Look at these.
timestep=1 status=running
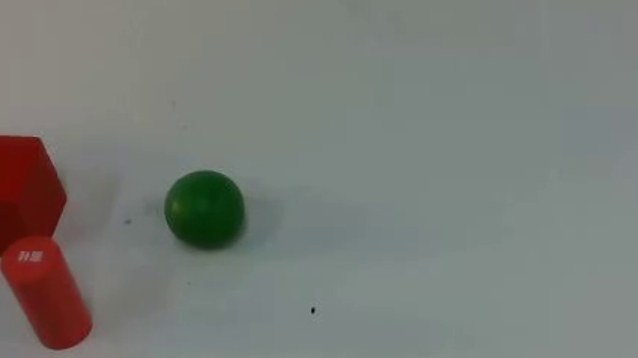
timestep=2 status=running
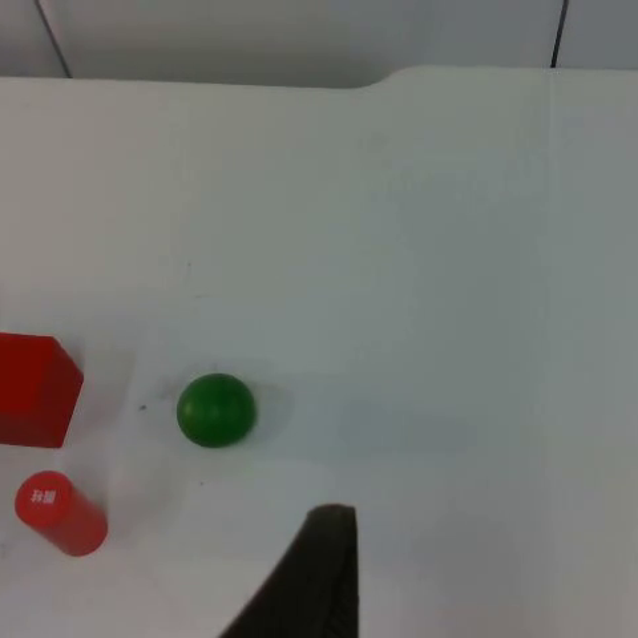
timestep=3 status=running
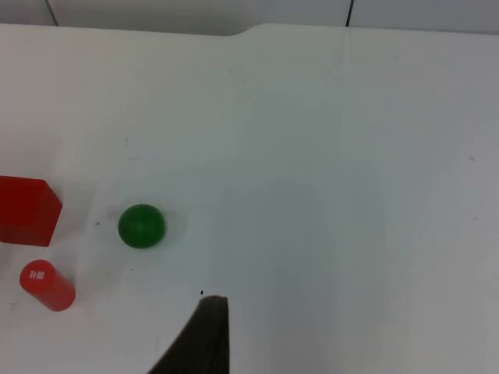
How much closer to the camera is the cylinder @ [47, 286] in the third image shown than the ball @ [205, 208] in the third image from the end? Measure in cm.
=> 10.3 centimeters
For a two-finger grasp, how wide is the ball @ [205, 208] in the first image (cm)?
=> 4.3 centimeters
